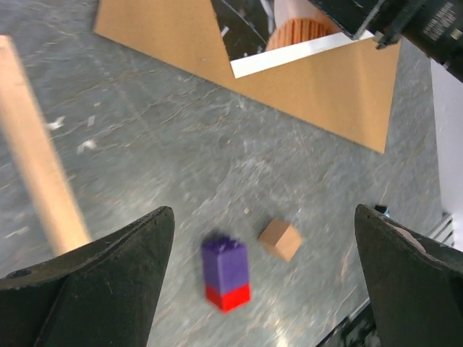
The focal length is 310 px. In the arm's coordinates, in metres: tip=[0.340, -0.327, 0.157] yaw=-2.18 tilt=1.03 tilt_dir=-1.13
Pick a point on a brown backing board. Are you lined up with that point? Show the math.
Brown backing board: at (330, 88)
Where the gripper would land if lowered straight down: (151, 191)
Offset right in the picture: about 0.224 m
Offset up in the picture: about 0.115 m
Picture right, in the arm's axes = (cos(yaw), sin(yaw)) = (cos(-2.18), sin(-2.18)) = (-0.572, -0.820)
Picture up, in the arm's axes = (-sin(yaw), cos(yaw)) = (0.820, -0.572)
Move = offset right * picture right + offset up * picture up = 0.224 * (-0.572, -0.820) + 0.115 * (0.820, -0.572) = (-0.034, -0.249) m
New position = tip + move = (0.340, -0.327) + (-0.034, -0.249) = (0.306, -0.576) m
Distance to move = sqrt((-0.034)^2 + (-0.249)^2) = 0.251 m
Lined up (within 0.02 m)? 0.251 >= 0.02, so no
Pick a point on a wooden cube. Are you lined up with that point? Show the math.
Wooden cube: at (280, 238)
Where the gripper would land if lowered straight down: (151, 191)
Offset right in the picture: about 0.122 m
Offset up in the picture: about -0.055 m
Picture right, in the arm's axes = (cos(yaw), sin(yaw)) = (cos(-2.18), sin(-2.18)) = (-0.572, -0.820)
Picture up, in the arm's axes = (-sin(yaw), cos(yaw)) = (0.820, -0.572)
Move = offset right * picture right + offset up * picture up = 0.122 * (-0.572, -0.820) + (-0.055) * (0.820, -0.572) = (-0.115, -0.069) m
New position = tip + move = (0.340, -0.327) + (-0.115, -0.069) = (0.225, -0.396) m
Distance to move = sqrt((-0.115)^2 + (-0.069)^2) = 0.134 m
Lined up (within 0.02 m)? 0.134 >= 0.02, so no
